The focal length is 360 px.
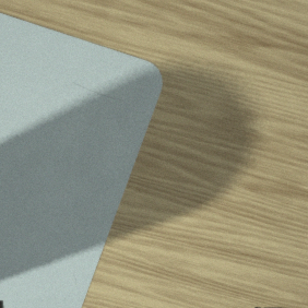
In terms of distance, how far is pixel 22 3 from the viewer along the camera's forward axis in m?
0.151

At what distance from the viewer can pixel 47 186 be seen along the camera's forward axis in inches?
6.86

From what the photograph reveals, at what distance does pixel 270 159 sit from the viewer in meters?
0.181

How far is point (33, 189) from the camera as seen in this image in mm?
174

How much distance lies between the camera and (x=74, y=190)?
17.6 centimetres

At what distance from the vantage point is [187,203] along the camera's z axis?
0.604ft

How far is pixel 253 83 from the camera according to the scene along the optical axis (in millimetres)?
170

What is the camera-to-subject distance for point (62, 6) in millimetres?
153

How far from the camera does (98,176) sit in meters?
0.175

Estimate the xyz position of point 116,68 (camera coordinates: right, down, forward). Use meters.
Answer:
(-0.017, -0.036, 0.162)
